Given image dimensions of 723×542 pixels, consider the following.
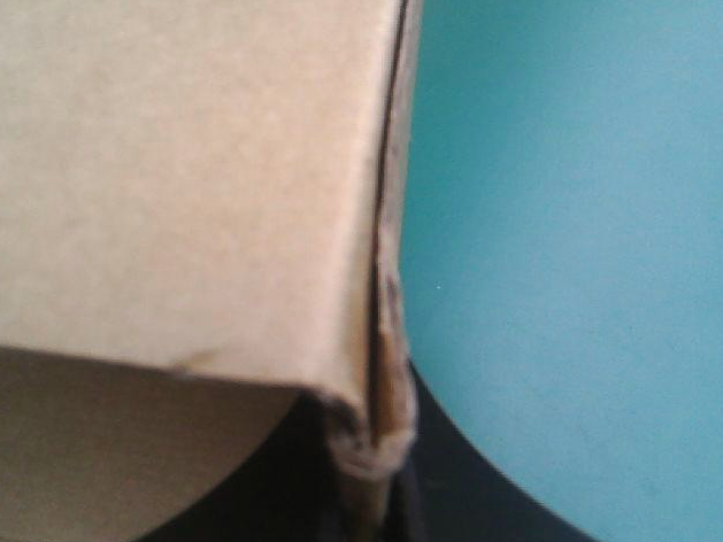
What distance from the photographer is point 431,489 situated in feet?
0.239

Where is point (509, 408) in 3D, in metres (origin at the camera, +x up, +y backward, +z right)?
(-0.055, -0.230, 0.059)

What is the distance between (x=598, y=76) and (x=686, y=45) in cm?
4.8

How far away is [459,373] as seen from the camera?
0.238 m

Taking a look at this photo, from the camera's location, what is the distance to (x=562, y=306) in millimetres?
244

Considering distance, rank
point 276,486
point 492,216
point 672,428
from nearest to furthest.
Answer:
point 276,486 < point 672,428 < point 492,216

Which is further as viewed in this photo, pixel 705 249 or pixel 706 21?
pixel 706 21

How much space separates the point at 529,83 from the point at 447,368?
15.5 centimetres

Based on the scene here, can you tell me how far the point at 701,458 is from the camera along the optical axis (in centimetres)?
21.6

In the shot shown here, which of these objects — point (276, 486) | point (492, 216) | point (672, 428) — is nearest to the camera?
point (276, 486)

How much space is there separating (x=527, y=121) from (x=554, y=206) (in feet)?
0.162

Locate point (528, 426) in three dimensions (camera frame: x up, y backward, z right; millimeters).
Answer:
(-61, -227, 65)

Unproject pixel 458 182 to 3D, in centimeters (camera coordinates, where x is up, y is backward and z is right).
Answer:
(4.3, -27.3, 4.7)

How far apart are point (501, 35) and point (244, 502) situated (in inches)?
11.67

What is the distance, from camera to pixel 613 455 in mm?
219

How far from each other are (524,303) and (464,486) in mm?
182

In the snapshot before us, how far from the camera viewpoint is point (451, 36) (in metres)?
0.308

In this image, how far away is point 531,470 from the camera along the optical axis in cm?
22.1

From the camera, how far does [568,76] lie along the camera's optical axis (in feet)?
0.950

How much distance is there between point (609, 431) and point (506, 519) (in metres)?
0.178

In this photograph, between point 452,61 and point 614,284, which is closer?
point 614,284

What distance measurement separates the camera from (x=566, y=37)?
11.76 inches

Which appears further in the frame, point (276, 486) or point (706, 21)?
point (706, 21)
